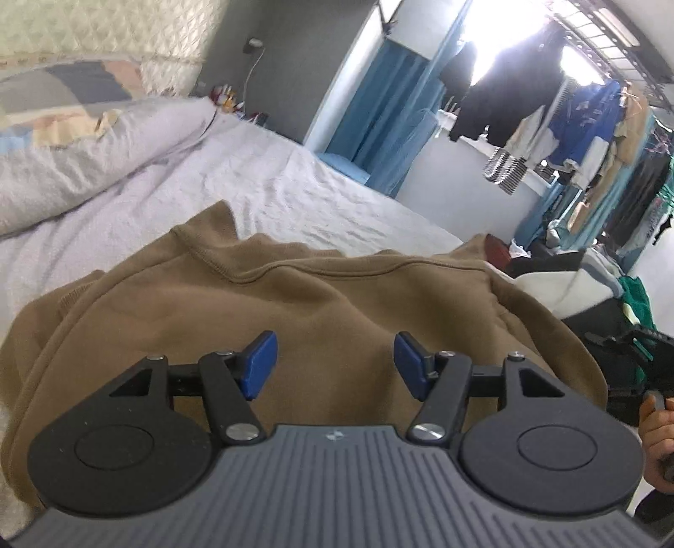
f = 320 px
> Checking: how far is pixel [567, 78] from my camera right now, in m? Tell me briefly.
1.37 m.
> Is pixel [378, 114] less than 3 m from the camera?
Yes
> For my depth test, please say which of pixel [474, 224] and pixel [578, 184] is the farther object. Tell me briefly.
Pixel [474, 224] is further.
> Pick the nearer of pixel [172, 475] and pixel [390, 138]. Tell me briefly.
Pixel [172, 475] is nearer.
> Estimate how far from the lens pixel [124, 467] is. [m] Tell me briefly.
Somewhere near 0.04 m.
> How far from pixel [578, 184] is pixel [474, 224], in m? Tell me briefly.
It comes to 1.39 m.
